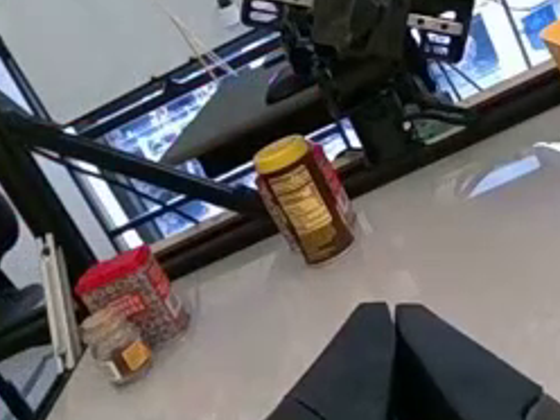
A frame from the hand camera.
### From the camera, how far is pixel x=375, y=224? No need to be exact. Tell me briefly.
About 66 cm.

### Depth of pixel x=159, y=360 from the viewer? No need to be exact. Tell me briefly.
It's 61 cm away.

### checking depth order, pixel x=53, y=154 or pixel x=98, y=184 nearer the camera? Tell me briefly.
Pixel x=53, y=154 is closer to the camera.

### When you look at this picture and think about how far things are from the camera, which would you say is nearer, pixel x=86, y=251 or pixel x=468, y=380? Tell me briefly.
The nearer one is pixel x=468, y=380.

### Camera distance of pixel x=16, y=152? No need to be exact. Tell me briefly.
Approximately 75 cm.

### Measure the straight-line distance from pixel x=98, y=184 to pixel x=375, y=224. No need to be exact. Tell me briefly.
Roughly 39 cm.

